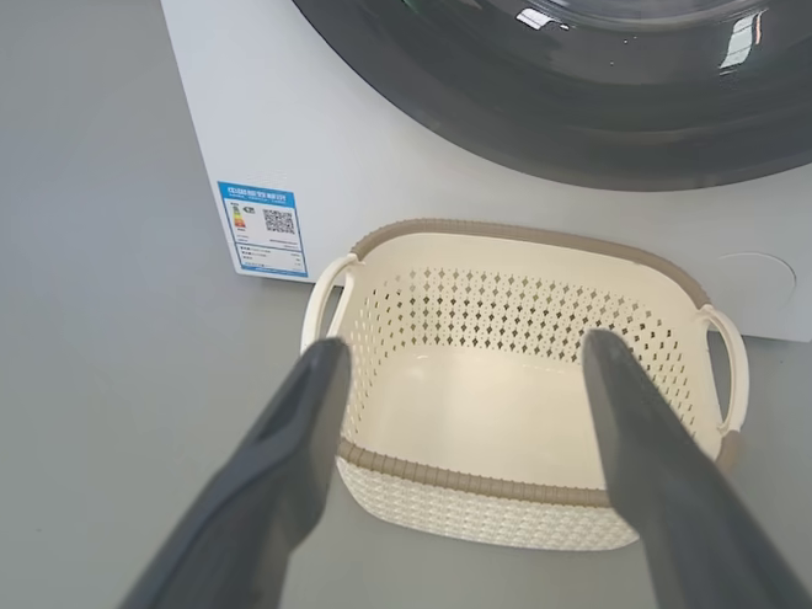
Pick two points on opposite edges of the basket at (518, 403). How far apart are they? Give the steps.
Actual size ≈ 22.0 cm
Opposite edges: (498, 544), (544, 231)
Apparent size = √((544 − 498)² + (544 − 231)²) = 316 px
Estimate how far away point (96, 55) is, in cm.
77.9
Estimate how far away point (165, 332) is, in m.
0.51
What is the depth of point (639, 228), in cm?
47.2
